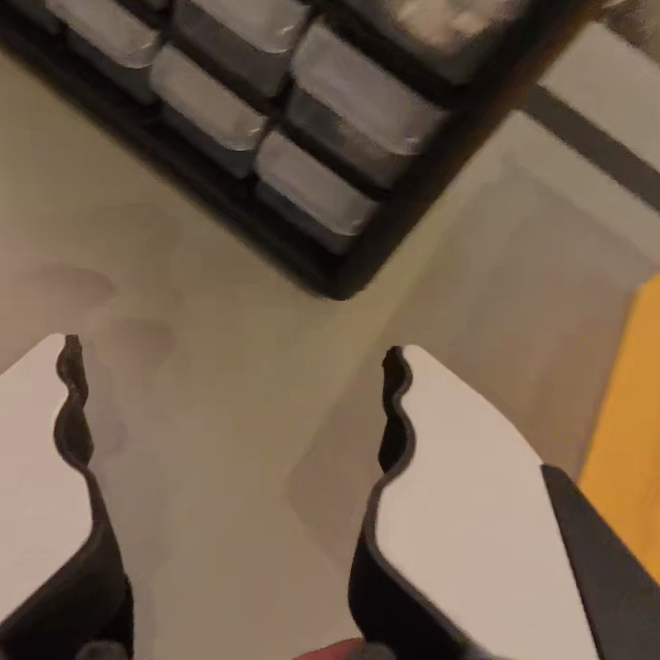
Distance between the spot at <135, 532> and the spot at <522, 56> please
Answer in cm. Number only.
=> 19.7
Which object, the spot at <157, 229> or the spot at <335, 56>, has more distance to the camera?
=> spot at <157, 229>
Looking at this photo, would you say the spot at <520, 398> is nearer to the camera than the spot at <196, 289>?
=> Nope
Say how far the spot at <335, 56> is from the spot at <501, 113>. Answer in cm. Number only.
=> 5.9
